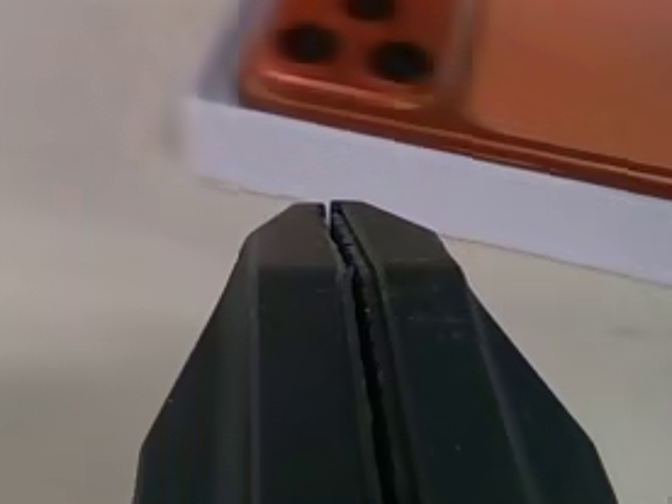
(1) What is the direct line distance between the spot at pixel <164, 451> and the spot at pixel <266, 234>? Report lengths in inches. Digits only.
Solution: 1.1
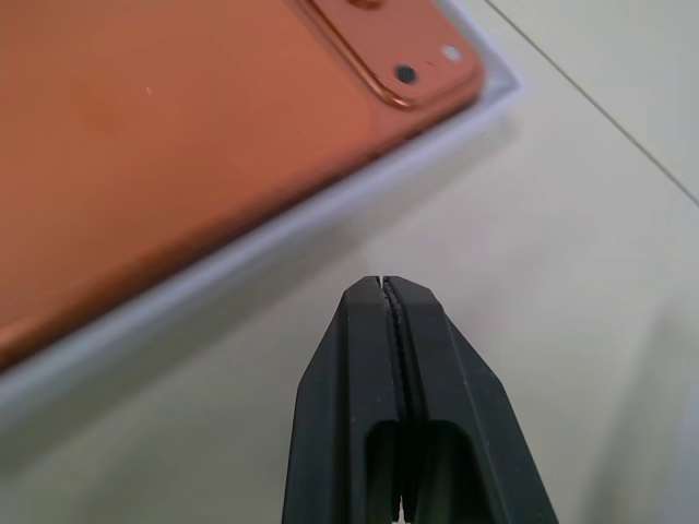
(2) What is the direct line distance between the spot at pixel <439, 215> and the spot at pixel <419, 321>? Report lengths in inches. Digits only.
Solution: 2.5
